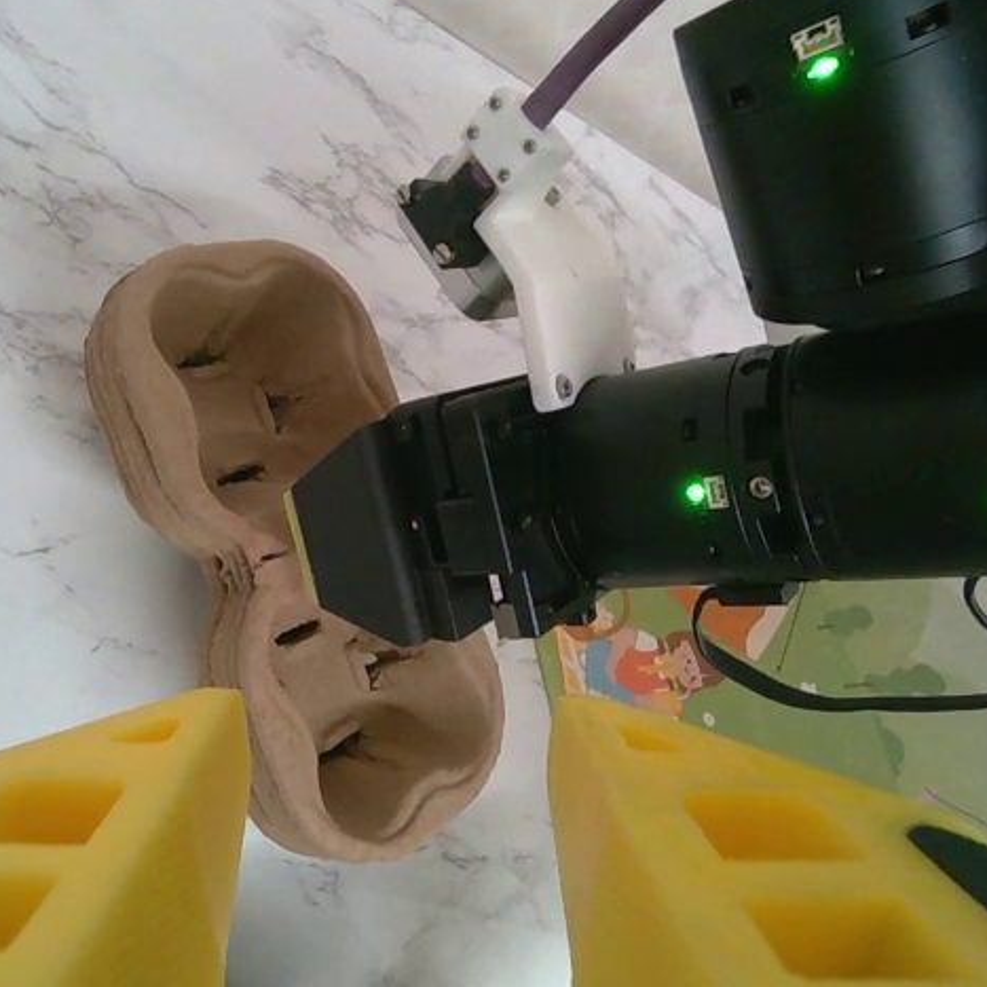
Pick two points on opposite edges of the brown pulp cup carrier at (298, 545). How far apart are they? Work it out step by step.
Real span ~ 21.4 cm
Edge pixels: (189, 246), (410, 851)
Span in the image = sqrt((410 - 189)**2 + (851 - 246)**2) = 644 px
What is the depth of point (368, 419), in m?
0.315
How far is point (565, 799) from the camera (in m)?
0.089
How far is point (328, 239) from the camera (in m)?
0.420
